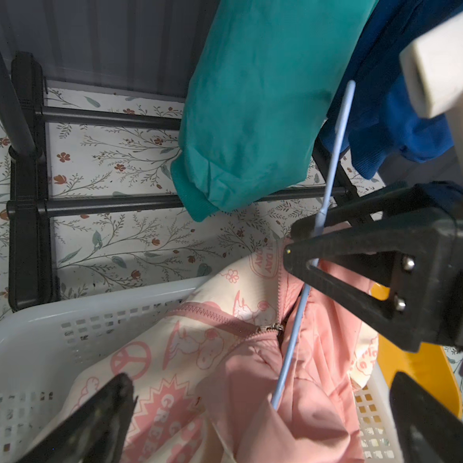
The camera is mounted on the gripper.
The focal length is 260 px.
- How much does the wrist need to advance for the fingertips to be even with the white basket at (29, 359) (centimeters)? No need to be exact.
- 8 cm
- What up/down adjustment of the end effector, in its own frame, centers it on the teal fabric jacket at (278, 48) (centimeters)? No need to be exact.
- 11 cm up
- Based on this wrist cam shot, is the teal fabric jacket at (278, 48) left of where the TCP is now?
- nope
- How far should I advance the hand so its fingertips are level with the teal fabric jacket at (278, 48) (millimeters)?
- 120 mm
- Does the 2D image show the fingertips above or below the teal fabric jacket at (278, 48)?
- below
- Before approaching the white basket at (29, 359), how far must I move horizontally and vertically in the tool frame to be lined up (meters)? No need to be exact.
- 0.18 m left, 0.09 m down
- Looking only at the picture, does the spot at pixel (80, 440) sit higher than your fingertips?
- nope
